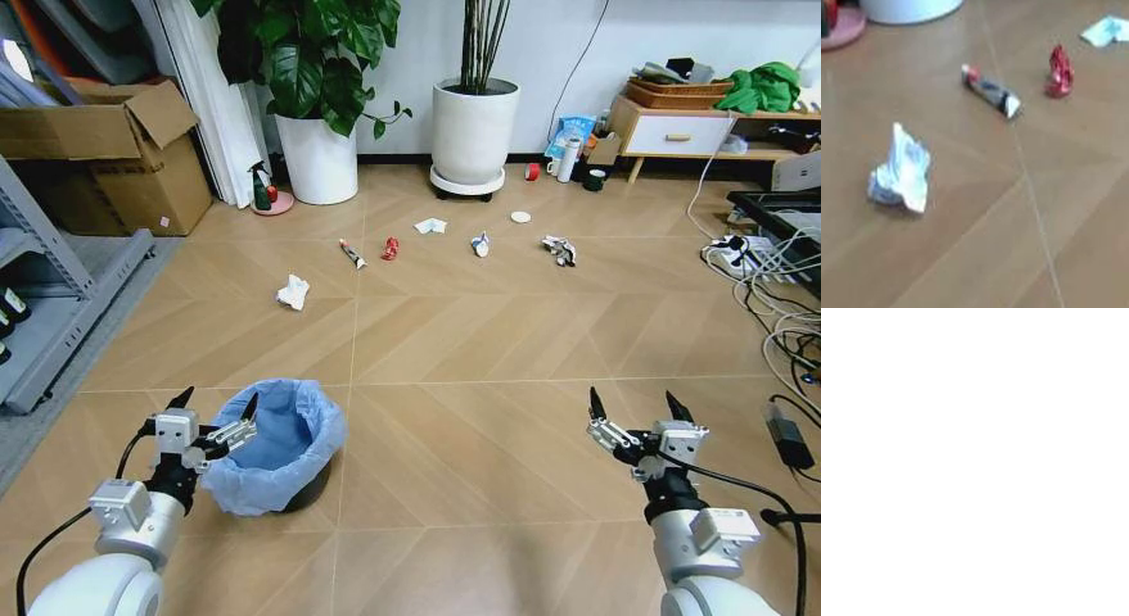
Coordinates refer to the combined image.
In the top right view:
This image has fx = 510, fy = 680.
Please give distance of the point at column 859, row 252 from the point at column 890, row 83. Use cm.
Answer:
52.1
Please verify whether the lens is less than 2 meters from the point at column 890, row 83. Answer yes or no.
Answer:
yes
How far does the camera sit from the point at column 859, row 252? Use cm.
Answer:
84.8
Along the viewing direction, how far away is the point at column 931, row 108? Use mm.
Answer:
1193
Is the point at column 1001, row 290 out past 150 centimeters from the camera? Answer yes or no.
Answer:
no
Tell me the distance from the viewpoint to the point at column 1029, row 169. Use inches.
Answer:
38.9
